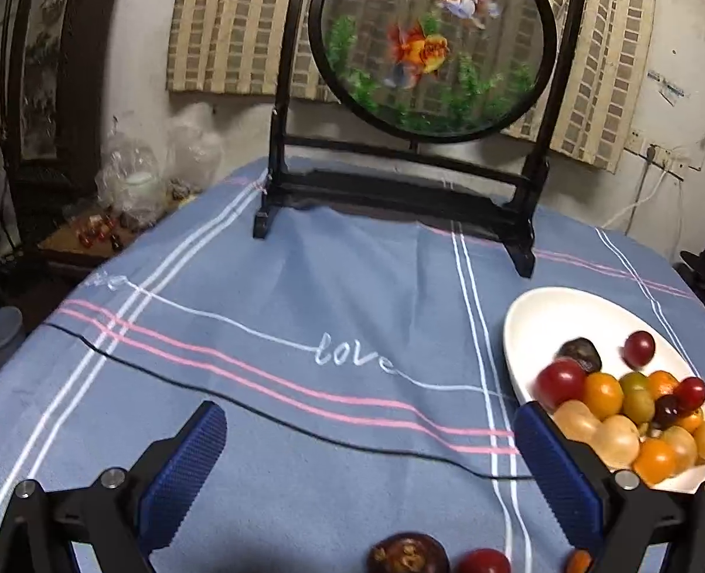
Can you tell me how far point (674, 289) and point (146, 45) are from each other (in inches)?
65.69

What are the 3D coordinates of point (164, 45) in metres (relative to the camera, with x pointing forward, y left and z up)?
(0.938, 0.674, 0.860)

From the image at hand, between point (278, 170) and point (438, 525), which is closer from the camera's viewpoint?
point (438, 525)

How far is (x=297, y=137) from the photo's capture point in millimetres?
422

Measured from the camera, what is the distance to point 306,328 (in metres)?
0.291

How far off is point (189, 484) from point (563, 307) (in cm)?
36.9

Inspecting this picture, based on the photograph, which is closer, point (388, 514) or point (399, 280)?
point (388, 514)

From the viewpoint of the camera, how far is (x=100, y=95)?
3.262ft

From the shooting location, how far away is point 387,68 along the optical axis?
0.373 m

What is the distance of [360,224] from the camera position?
0.466 m

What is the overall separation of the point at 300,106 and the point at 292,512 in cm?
111.3

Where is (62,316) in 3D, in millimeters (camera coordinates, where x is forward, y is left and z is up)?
(236, 252, -23)

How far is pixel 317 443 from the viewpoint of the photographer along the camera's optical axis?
0.207 m

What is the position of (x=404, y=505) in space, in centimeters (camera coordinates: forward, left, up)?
(17.9, -2.9, -12.6)

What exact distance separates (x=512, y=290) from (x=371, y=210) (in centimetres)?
22.6

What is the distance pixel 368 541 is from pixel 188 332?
0.199 metres

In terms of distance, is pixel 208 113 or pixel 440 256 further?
pixel 208 113

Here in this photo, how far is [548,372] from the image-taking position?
23.2 centimetres

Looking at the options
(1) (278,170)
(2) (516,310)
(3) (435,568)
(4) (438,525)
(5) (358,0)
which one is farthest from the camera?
(1) (278,170)

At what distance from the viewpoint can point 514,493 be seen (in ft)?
0.621

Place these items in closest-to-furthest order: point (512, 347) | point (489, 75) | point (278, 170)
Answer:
point (512, 347), point (489, 75), point (278, 170)

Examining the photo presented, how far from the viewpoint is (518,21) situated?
0.315 metres

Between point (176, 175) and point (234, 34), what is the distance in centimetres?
55.5
